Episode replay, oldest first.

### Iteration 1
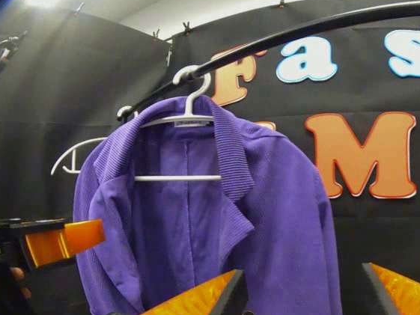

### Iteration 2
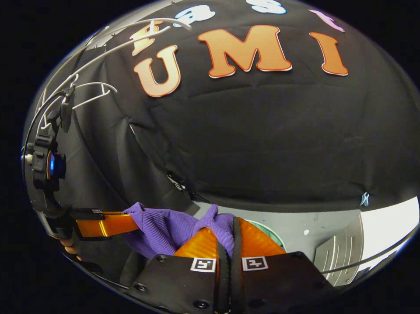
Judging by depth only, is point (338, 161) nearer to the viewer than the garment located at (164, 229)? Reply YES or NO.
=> NO
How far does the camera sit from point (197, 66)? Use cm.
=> 53.2 centimeters
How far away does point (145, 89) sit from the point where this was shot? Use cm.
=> 67.8 centimeters
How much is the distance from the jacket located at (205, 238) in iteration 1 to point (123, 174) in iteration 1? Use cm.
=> 17.9 centimeters
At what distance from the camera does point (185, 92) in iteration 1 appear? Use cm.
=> 91.7 centimeters
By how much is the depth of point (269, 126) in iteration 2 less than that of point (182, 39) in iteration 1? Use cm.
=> 68.1 centimeters
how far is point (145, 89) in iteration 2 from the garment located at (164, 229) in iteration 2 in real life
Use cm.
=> 84.6 centimeters
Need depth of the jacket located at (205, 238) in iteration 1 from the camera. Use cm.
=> 38.7 centimeters
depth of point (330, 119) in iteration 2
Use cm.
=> 44.8 centimeters
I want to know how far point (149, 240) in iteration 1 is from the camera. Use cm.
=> 41.0 centimeters
